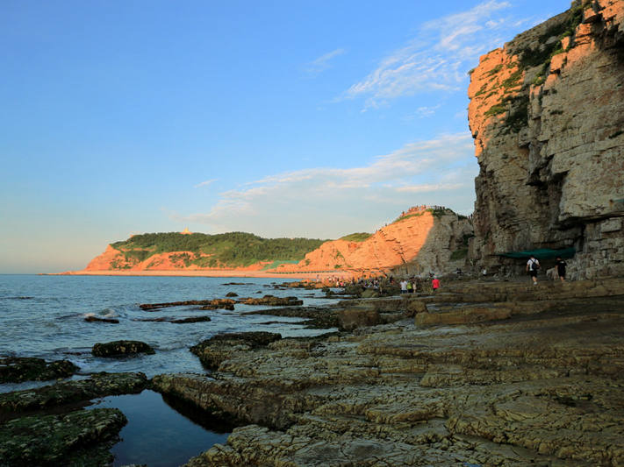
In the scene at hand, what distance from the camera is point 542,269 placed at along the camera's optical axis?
1398 inches

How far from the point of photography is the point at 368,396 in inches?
279

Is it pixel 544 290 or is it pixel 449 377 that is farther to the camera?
pixel 544 290

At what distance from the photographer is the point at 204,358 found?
1393 cm

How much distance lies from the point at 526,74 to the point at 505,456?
41654 mm

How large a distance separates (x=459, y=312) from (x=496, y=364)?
22.2 ft

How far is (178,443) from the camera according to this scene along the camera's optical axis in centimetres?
727

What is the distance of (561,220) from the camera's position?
78.7 ft

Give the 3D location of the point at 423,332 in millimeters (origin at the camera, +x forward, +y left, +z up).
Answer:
(12768, -3799, -3393)

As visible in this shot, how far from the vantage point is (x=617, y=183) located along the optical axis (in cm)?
2068

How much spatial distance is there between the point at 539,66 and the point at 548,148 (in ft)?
49.0

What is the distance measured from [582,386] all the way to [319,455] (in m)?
4.52

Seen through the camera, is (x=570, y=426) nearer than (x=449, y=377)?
Yes

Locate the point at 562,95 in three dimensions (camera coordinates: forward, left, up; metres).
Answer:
(24.70, -16.35, 9.02)

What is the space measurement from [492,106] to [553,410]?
43.0 metres

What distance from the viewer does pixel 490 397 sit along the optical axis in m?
6.21

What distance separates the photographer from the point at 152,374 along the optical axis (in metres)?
12.3

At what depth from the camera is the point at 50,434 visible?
6863mm

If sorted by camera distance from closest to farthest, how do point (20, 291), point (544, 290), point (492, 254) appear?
point (544, 290), point (492, 254), point (20, 291)

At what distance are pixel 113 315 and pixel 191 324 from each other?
9.26 meters

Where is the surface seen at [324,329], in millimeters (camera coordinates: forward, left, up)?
(21058, -680, -5488)

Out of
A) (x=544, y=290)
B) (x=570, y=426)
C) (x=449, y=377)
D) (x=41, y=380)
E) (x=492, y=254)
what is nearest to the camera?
(x=570, y=426)

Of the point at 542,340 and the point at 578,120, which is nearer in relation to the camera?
the point at 542,340
